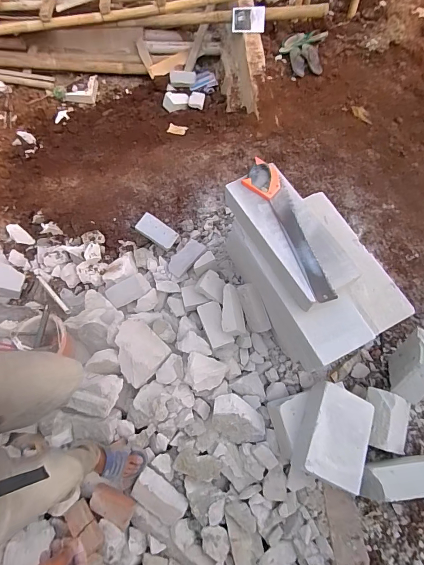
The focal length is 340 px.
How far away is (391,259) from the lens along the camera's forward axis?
157.6cm

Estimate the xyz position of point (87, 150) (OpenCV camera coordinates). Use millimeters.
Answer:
(-771, -820, 2081)

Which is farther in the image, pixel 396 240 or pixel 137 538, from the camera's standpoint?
pixel 396 240

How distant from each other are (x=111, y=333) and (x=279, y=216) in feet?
2.839

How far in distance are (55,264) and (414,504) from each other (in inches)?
77.98

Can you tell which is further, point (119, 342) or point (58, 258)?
point (58, 258)

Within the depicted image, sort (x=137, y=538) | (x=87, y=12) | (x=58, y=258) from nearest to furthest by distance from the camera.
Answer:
(x=137, y=538), (x=58, y=258), (x=87, y=12)

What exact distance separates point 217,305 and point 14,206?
1489mm

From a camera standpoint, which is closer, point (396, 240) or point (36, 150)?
point (396, 240)

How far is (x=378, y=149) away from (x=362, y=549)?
1821mm

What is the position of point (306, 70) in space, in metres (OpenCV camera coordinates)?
(0.583, -1.306, 2.068)

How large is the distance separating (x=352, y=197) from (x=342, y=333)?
943 millimetres

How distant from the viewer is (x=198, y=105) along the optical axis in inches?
86.28

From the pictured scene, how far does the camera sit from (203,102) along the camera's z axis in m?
2.193

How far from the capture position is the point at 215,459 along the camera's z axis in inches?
49.40

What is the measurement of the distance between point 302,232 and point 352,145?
108.7 cm

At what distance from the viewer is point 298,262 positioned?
41.06 inches

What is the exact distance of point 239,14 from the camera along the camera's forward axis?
81.94 inches

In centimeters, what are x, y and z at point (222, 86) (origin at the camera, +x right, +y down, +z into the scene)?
(7.8, -139.5, 237.9)

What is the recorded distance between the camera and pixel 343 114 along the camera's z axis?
195.1 centimetres

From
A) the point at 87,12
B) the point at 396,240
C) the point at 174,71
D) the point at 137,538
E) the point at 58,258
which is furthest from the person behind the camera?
the point at 174,71

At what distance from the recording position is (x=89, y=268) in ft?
5.786

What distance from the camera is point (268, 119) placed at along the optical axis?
187.5 centimetres
